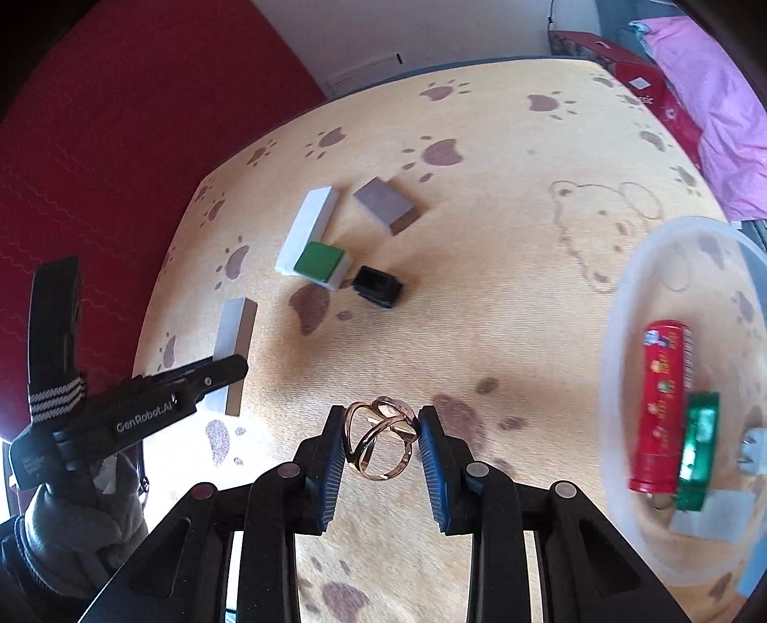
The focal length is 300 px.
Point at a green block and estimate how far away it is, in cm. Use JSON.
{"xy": [318, 260], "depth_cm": 21.8}
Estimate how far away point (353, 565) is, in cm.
15.5
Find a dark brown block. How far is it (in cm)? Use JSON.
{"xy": [387, 206], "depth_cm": 21.4}
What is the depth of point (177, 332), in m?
0.320
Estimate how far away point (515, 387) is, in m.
0.155
